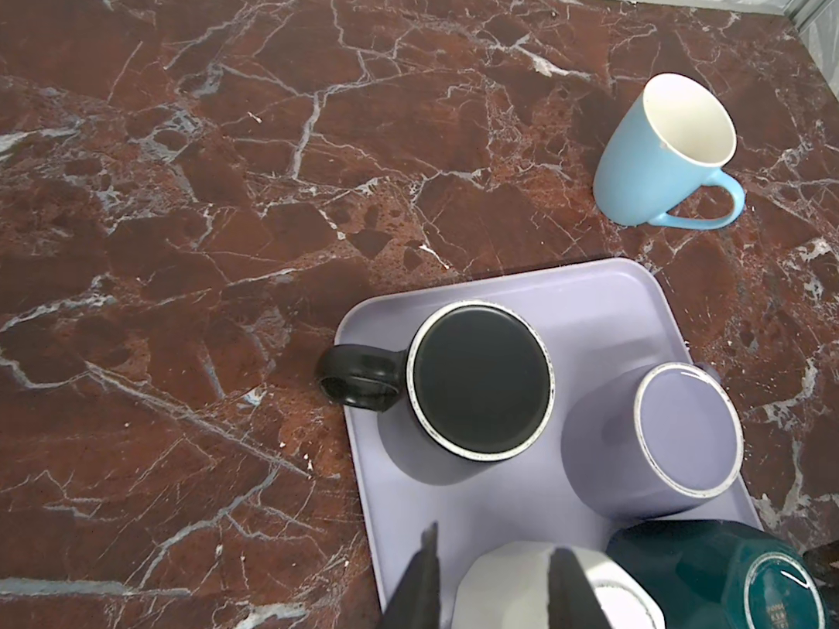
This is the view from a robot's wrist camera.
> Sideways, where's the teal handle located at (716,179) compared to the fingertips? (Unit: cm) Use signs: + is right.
+17
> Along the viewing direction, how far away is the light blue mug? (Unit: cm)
41
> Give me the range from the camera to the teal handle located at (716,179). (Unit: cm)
40
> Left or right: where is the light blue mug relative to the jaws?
right
